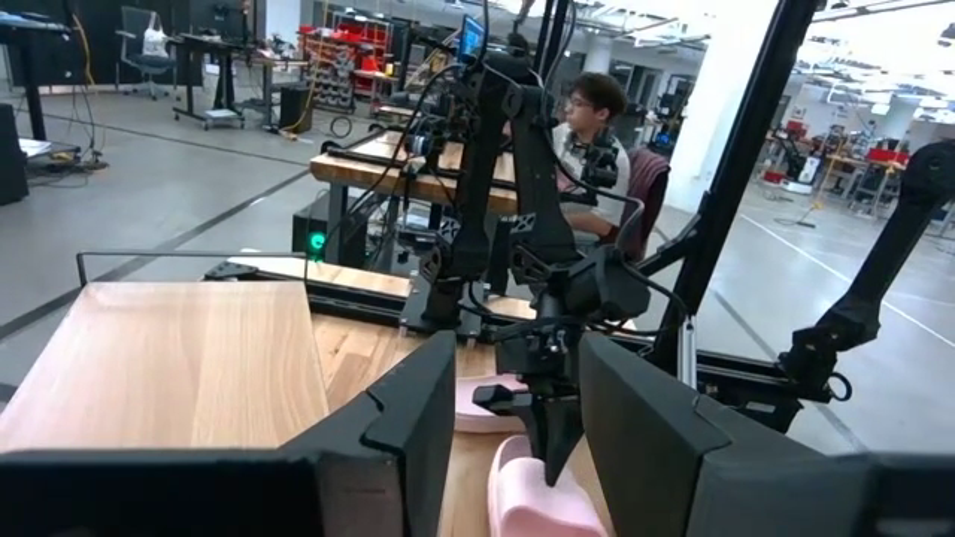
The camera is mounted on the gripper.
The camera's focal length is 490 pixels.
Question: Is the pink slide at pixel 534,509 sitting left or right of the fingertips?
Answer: Easy: right.

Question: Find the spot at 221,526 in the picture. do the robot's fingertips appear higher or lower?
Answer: The robot's fingertips are higher in the picture.

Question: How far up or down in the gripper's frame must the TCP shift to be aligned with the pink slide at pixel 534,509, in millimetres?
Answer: It's 281 millimetres down.

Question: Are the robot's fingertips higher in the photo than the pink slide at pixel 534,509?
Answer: Yes.

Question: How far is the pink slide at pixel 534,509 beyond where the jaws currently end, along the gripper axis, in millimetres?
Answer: Around 226 millimetres forward.

